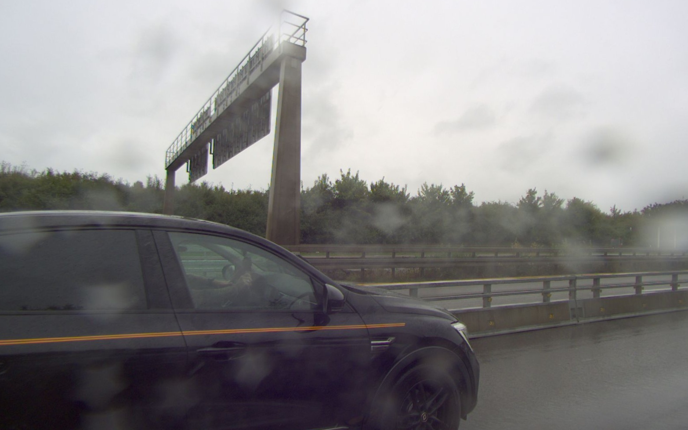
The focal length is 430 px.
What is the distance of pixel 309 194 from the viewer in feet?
143

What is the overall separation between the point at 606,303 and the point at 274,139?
10.3 m

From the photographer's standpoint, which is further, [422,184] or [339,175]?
[422,184]

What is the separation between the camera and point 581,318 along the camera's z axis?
7.77m

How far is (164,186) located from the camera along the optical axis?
3404 cm

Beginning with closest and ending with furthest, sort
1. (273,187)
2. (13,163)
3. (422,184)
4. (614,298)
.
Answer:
(614,298)
(273,187)
(13,163)
(422,184)

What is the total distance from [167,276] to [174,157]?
102ft

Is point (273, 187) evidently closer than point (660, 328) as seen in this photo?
No

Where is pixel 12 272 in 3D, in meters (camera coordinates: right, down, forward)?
(-2.17, 0.36, 2.77)

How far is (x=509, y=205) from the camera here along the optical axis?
189ft

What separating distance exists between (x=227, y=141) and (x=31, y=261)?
69.2 feet

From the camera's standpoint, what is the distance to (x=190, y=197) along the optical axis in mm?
36322

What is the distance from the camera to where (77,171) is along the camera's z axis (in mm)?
38799

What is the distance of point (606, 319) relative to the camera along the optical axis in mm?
8408

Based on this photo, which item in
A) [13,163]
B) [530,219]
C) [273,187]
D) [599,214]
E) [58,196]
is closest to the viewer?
[273,187]

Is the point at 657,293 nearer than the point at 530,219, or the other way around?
the point at 657,293

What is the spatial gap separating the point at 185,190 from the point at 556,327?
3335 cm

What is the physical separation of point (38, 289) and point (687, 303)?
39.9ft

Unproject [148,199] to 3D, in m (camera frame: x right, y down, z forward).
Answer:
(-16.14, -1.25, 35.42)

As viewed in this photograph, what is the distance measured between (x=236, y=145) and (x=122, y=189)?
59.0 ft

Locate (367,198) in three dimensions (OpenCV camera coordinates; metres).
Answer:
(2.51, -1.67, 46.04)

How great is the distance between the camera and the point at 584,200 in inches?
3049

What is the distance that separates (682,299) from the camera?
10007 millimetres
